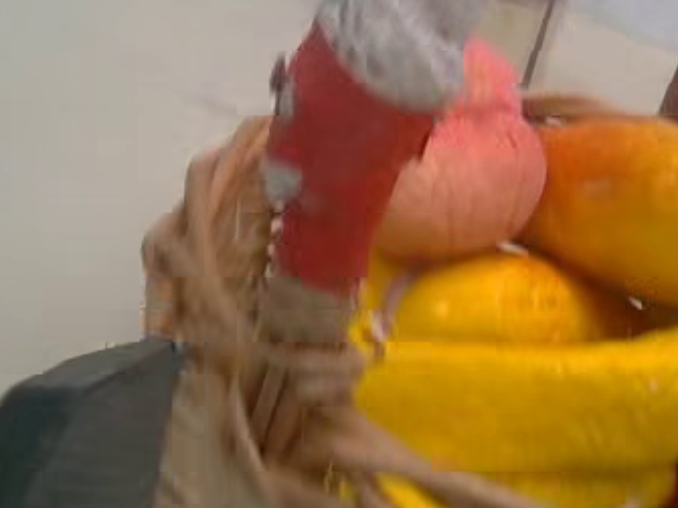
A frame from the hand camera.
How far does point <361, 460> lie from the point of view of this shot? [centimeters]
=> It's about 12.9 cm away.
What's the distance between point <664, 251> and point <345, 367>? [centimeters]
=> About 11.5 cm apart.
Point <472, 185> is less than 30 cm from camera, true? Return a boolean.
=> True
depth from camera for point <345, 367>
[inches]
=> Its depth is about 5.2 in.
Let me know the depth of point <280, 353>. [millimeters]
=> Roughly 133 mm from the viewpoint.
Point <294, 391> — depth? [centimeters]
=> 13.3 cm or so.
